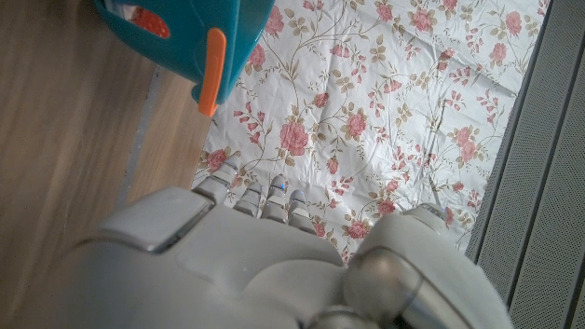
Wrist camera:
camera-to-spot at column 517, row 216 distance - 1122 millimetres
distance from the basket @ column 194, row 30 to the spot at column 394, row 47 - 621 millimetres
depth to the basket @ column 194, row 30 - 125 millimetres
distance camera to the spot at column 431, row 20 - 597 millimetres
